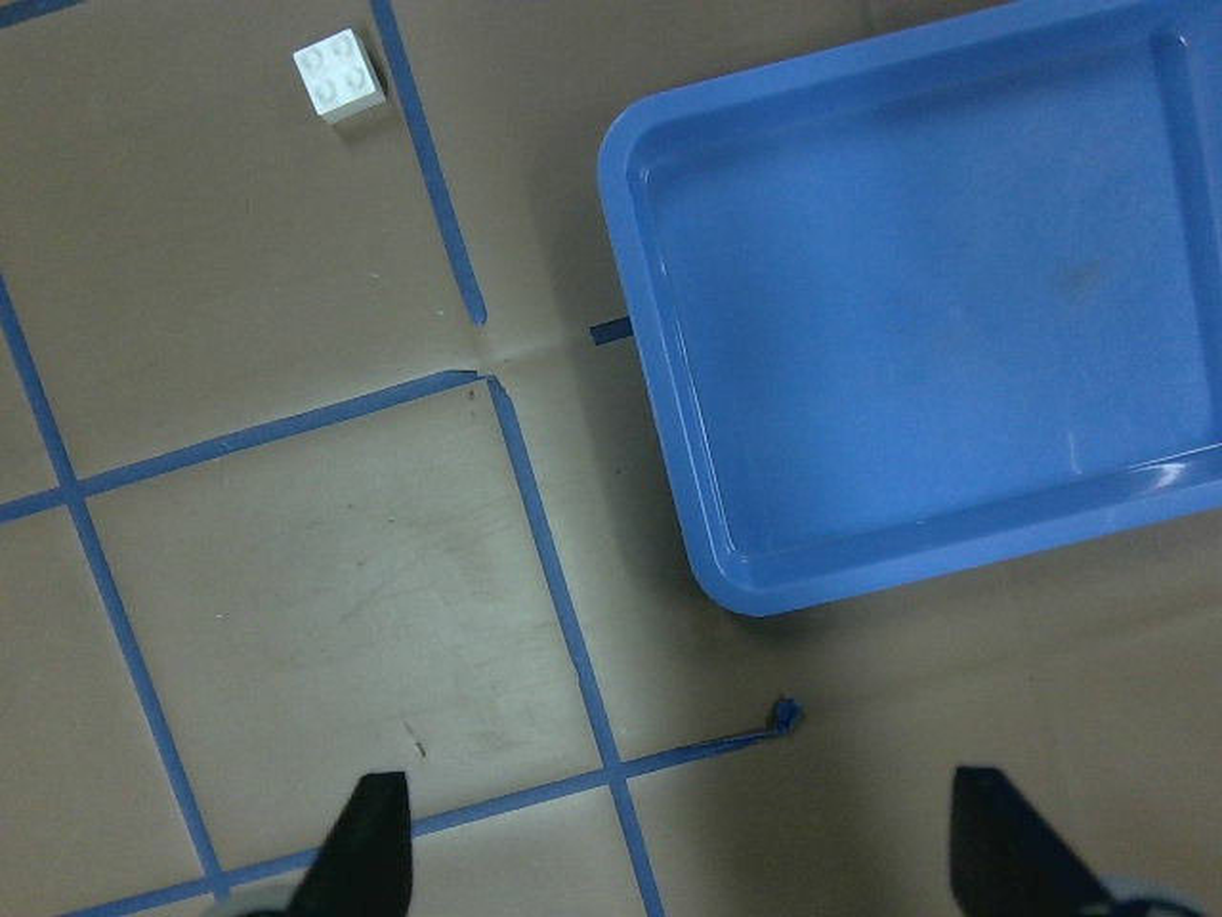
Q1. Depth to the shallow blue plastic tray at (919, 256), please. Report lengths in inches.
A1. Depth: 18.2 in.

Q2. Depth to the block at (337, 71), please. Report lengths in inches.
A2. Depth: 17.1 in.

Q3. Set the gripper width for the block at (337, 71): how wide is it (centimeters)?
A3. My estimate is 3.3 cm.

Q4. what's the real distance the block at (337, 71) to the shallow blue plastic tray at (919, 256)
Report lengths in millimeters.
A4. 309 mm

